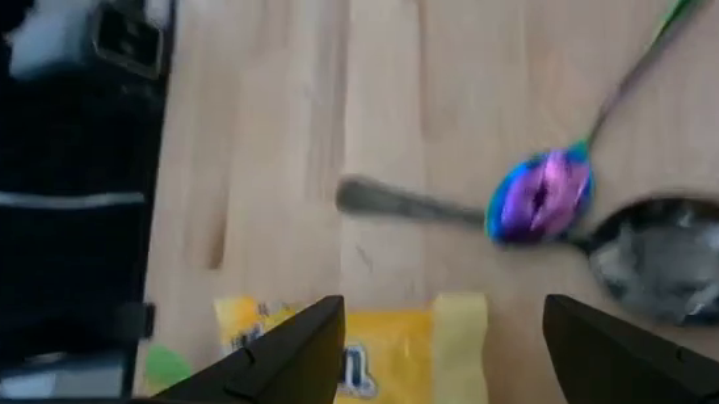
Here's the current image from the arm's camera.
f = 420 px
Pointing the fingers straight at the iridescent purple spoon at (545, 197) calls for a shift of 35 millimetres to the right and 20 millimetres up.
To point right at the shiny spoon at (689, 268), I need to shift 68 millimetres to the right and 7 millimetres up.
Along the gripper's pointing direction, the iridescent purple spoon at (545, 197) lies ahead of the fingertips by 36 millimetres.
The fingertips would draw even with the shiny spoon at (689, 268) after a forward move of 10 millimetres.
